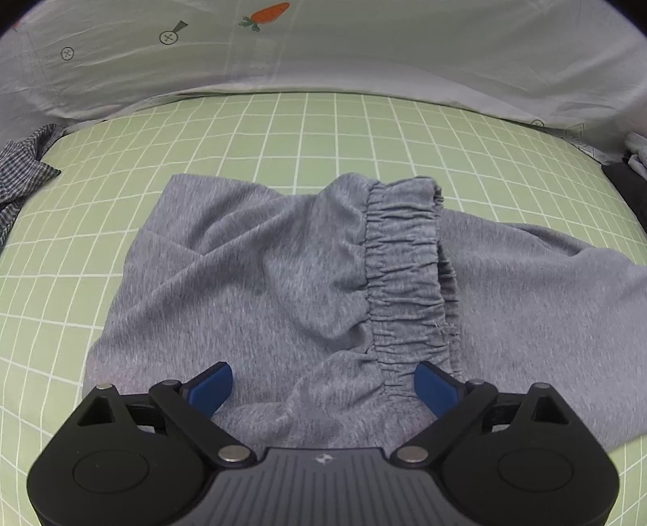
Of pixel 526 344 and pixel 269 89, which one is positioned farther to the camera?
pixel 269 89

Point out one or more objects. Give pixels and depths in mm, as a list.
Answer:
- green sheet (121, 170): 273 mm
- gathered waistband (404, 275): 152 mm
- pale cloth (364, 48): 318 mm

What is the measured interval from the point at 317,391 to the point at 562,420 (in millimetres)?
111

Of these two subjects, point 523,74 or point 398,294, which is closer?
point 398,294

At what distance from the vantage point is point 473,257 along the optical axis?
8.24 inches

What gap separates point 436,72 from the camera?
34.2cm

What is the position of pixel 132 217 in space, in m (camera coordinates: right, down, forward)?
(-0.181, -0.069, 0.237)

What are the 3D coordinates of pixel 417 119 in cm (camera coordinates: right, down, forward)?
(12.1, -22.3, 33.5)

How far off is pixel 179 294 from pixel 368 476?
15.1 centimetres

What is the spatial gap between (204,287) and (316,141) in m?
0.210

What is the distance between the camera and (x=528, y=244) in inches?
8.70

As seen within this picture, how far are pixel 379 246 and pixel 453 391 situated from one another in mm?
87

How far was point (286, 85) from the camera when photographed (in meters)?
0.352

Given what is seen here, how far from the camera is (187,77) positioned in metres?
0.333

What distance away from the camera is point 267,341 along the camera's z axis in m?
0.167

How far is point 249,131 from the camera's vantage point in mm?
303

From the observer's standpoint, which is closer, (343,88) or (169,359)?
(169,359)

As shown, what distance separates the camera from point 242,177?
0.860ft
